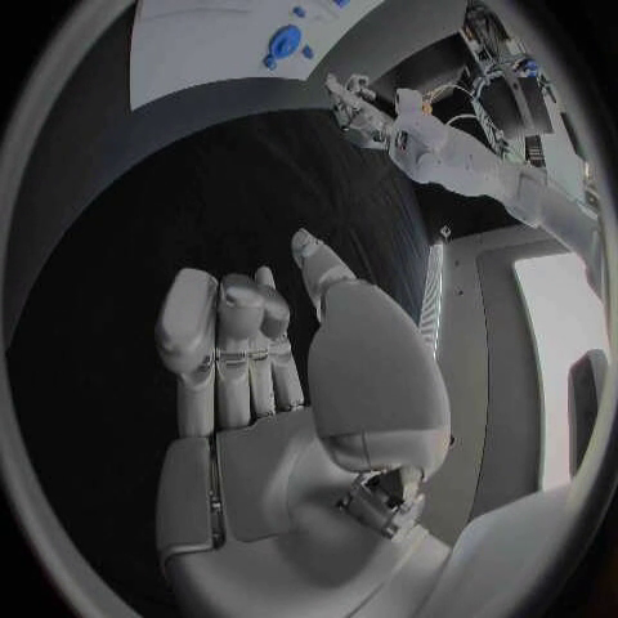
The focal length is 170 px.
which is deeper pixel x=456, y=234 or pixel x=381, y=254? Pixel x=456, y=234.
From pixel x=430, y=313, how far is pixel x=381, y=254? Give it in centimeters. 103 centimeters.
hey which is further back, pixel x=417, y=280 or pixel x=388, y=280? Pixel x=417, y=280.
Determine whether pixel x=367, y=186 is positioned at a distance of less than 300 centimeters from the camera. Yep.
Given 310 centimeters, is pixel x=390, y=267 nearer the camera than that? Yep.
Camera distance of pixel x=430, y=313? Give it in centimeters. 166 centimeters.
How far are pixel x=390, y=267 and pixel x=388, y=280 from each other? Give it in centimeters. 11 centimeters.
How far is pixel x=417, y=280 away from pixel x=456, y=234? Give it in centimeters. 138 centimeters.
